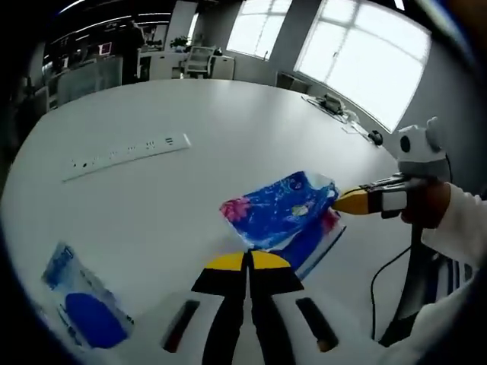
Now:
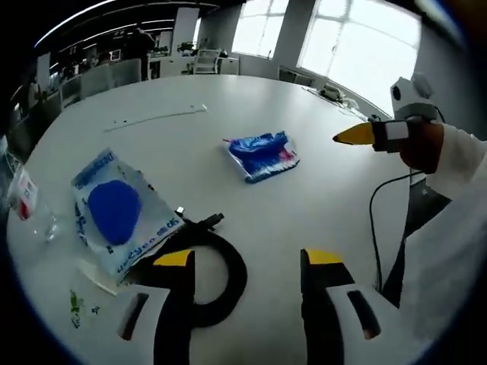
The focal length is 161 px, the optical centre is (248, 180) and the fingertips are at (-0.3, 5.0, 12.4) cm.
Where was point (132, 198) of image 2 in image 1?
[114, 324]
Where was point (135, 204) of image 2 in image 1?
[120, 332]
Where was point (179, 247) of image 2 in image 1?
out of view
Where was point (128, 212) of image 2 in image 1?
[114, 341]
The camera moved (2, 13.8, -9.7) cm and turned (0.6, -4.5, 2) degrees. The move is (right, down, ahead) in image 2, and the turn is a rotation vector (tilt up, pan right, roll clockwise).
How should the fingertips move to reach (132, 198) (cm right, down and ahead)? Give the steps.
Match in image 1: (114, 324)
Lens distortion: too large to triangulate
Depth ≈ 17.2 cm
Right of the camera ≈ -15.4 cm
Down from the camera ≈ 2.3 cm
Offset = (right, down, depth) - fingertips = (-15.4, 2.3, 17.2) - (-0.3, 5.0, 12.4) = (-15.1, -2.7, 4.8) cm
Between the fingers? no
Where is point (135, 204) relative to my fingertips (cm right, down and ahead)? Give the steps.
Match in image 1: (120, 332)
Lens distortion: too large to triangulate
Depth ≈ 16.8 cm
Right of the camera ≈ -14.5 cm
Down from the camera ≈ 3.0 cm
Offset = (right, down, depth) - fingertips = (-14.5, 3.0, 16.8) - (-0.3, 5.0, 12.4) = (-14.2, -2.0, 4.4) cm
Between the fingers? no
